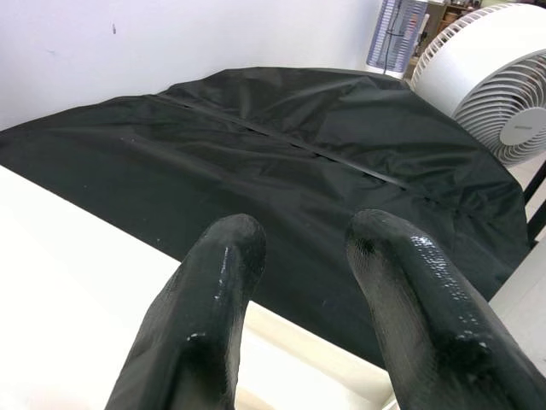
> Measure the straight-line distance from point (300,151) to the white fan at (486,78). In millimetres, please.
~336 millimetres
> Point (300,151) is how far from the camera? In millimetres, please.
~541 millimetres
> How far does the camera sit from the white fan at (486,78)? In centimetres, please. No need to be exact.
~57 centimetres
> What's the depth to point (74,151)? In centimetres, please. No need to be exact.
~45 centimetres
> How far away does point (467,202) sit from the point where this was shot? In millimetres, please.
~479 millimetres
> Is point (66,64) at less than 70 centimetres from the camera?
yes
